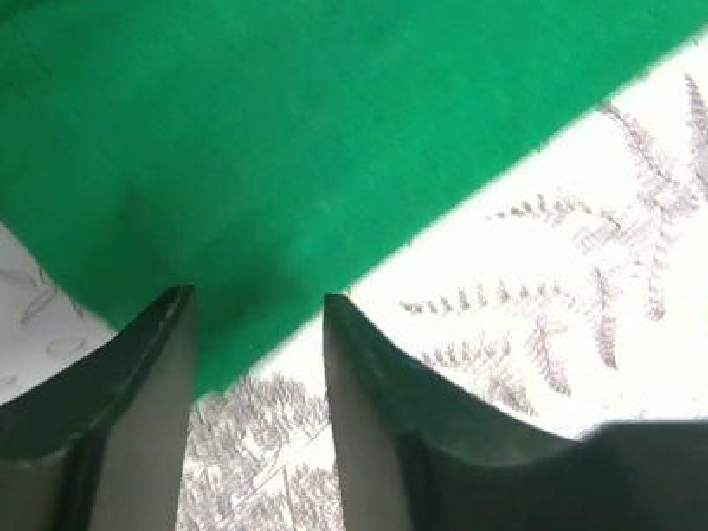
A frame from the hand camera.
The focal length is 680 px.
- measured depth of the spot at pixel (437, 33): 15 cm.
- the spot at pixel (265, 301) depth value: 17 cm.
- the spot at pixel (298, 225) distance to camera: 16 cm.
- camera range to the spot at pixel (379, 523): 8 cm.
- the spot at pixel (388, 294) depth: 19 cm.
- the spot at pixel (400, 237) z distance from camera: 18 cm.
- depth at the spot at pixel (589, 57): 17 cm.
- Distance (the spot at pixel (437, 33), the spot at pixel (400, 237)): 5 cm.
